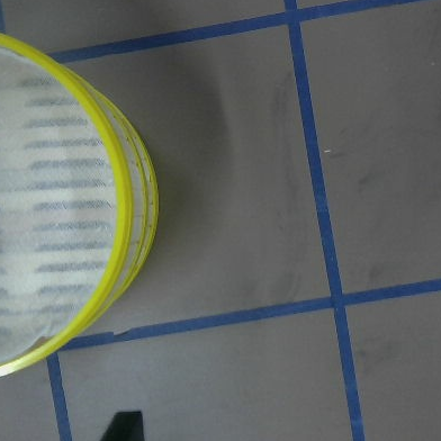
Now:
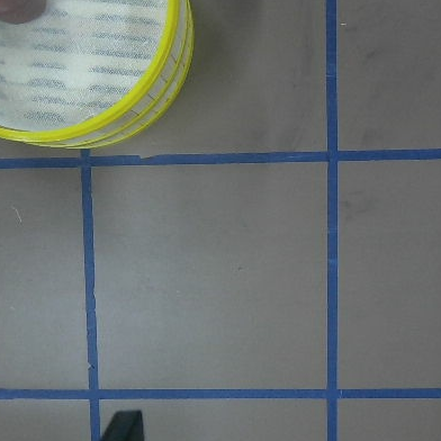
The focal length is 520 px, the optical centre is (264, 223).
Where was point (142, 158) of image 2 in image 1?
[116, 334]
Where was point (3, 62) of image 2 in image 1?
out of view
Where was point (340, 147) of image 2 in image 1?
[345, 290]
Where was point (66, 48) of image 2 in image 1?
[4, 250]
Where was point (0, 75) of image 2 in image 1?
out of view
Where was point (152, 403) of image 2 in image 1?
out of view
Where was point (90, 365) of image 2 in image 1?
out of view
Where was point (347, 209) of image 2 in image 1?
[364, 360]
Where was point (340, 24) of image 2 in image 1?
[323, 150]
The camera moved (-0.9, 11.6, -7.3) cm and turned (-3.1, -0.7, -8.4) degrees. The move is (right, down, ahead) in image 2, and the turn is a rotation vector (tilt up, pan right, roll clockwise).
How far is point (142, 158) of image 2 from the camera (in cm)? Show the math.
In image 1: (116, 334)
Lens distortion: small
With the camera's turn undone = (116, 334) rotated by (3.1, 0.7, 8.4) degrees = (112, 283)
Disparity in y = 283 - 158 = 125 px
Pixels from centre = 283 - 223 = 60 px
Depth = (focal length × move down - pixels from centre × move ahead) / disparity = (520 × 11.6 - 60 × (-7.3)) / 125 = (6032 - (-438)) / 125 = 6470 / 125 = 51.8 cm
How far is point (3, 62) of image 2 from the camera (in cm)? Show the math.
In image 1: out of view, so can't triangulate
Estimated depth ≈ 42.2 cm
